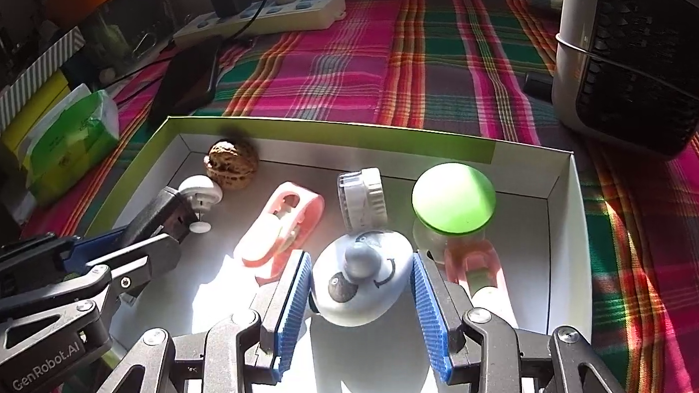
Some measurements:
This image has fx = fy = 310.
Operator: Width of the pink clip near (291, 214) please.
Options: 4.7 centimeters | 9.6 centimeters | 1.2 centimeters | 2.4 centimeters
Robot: 2.4 centimeters
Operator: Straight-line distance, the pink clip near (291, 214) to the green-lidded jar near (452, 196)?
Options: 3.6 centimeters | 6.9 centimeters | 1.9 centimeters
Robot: 6.9 centimeters
